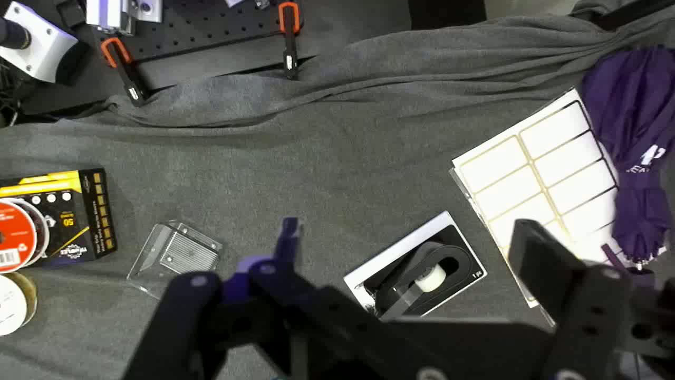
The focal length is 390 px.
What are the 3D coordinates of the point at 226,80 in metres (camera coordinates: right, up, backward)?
(-0.163, 0.165, -0.568)

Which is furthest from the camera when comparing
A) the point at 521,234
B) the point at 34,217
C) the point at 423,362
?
the point at 34,217

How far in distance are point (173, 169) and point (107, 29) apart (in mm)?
210

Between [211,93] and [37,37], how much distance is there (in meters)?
0.23

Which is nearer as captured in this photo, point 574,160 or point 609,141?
point 609,141

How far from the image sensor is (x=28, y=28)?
508 millimetres

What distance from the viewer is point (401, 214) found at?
0.62m

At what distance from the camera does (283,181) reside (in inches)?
23.97

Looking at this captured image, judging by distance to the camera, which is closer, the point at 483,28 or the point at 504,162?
the point at 483,28

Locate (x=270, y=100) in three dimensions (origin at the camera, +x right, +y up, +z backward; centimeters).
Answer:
(-9.8, 13.6, -57.0)

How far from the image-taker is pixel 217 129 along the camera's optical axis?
574 millimetres

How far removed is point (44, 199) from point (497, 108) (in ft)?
2.19

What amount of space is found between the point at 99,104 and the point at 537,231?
0.63 meters

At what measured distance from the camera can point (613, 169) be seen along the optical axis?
1.976ft

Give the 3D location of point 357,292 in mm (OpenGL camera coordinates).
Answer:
(32, -160, -622)

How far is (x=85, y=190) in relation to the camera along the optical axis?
550mm

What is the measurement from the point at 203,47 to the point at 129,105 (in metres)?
0.14

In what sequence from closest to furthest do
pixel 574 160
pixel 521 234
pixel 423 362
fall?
pixel 423 362 → pixel 521 234 → pixel 574 160

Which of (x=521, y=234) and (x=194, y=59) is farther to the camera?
(x=194, y=59)

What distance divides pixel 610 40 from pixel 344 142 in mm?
406

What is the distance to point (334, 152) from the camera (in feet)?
1.99

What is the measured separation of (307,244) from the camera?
62.3cm

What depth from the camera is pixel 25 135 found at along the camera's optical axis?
581mm
